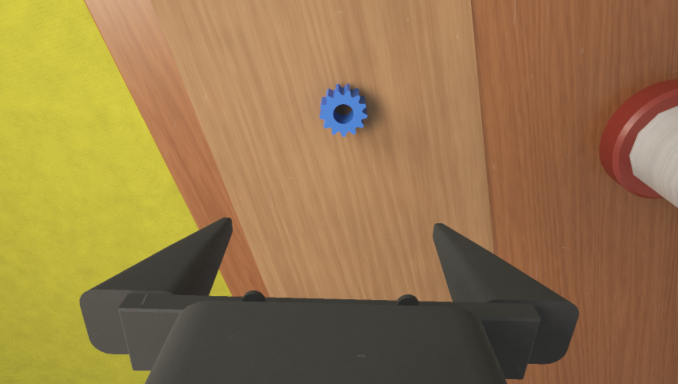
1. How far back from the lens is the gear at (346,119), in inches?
12.7 inches
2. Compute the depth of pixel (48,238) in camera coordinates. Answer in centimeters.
147.7 centimeters
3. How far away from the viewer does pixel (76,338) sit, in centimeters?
169.1 centimeters
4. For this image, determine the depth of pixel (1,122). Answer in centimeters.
128.7 centimeters
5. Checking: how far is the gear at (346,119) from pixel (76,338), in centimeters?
181.5 centimeters
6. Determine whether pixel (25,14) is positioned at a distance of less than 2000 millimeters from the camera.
yes
